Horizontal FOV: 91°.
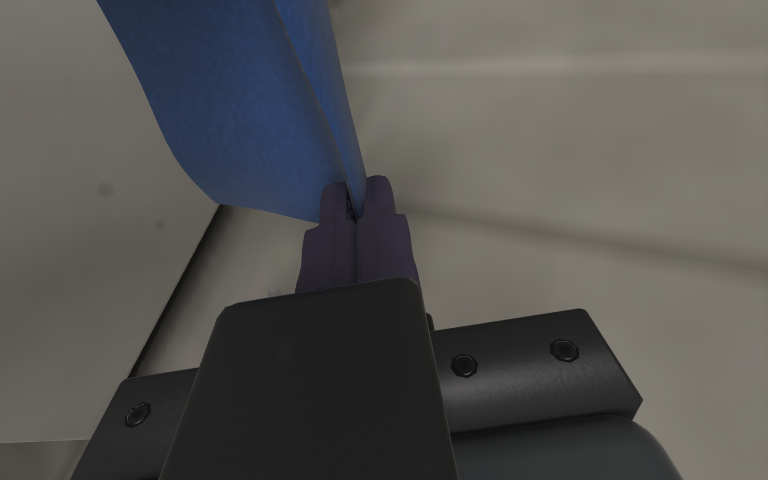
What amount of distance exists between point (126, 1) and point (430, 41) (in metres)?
0.39

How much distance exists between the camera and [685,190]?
30.4 centimetres

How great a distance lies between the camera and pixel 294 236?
1.415 ft

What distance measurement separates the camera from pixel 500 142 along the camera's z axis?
0.38 m

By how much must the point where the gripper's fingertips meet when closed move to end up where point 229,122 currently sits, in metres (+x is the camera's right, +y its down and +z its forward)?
(-0.063, -0.042, 0.020)

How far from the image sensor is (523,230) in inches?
13.31

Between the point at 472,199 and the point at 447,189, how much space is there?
0.03 m

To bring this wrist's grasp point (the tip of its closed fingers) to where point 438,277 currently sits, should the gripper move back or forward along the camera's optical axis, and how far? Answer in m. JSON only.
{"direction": "forward", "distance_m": 0.191}

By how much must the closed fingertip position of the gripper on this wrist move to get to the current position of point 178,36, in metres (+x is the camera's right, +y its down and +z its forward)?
(-0.080, -0.075, 0.006)

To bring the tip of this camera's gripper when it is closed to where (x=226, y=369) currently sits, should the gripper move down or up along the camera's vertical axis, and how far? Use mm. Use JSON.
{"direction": "down", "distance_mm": 30}

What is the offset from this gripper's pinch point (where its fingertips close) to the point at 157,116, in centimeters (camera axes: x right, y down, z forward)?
(-10.7, -5.0, 3.7)

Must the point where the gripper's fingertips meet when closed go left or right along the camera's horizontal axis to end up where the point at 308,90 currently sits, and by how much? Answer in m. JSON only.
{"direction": "left", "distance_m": 0.020}

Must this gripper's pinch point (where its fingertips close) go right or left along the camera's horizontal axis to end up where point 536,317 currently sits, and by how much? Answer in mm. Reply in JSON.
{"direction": "right", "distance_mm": 39}

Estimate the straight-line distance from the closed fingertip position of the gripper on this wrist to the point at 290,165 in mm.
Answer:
45

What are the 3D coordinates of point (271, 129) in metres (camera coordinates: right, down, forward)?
(-0.051, -0.050, 0.169)

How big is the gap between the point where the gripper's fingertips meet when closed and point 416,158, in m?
0.27

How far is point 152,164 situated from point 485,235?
0.34 metres

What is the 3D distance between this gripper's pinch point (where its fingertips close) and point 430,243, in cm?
21.6

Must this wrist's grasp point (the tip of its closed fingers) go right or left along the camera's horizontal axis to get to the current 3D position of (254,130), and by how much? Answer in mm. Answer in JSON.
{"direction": "left", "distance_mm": 50}

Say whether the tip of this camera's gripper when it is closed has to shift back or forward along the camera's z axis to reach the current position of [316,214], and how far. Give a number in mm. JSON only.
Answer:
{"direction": "forward", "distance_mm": 37}
